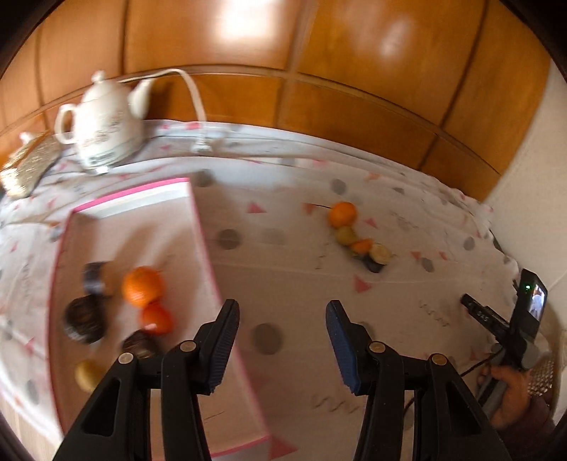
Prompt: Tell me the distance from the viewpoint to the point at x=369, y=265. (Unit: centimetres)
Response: ~26 cm.

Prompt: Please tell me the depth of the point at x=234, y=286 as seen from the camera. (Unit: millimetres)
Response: ~208 mm.

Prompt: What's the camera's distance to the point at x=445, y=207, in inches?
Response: ~15 in.

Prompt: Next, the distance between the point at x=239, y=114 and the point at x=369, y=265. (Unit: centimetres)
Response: ~38 cm.

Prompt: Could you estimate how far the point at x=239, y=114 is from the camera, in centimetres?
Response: ~39 cm.

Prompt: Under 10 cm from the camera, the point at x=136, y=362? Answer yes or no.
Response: Yes.

